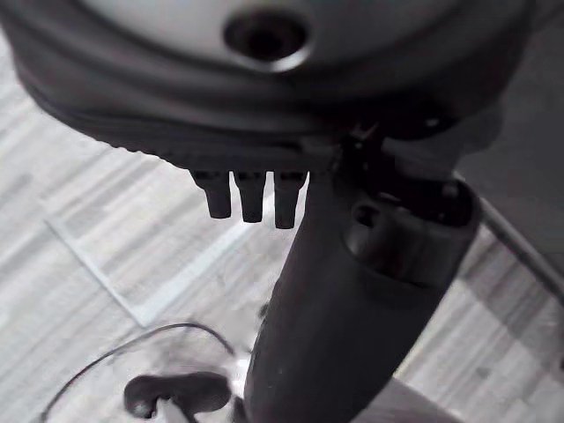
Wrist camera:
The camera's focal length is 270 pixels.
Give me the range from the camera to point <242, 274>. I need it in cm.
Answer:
58.6 cm
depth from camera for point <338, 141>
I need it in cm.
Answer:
5.9 cm
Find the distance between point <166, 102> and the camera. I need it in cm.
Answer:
5.2 cm
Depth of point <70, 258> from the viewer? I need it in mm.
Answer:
578 mm
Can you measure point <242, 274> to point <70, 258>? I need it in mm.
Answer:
375 mm
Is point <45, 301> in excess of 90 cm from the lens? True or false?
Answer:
False
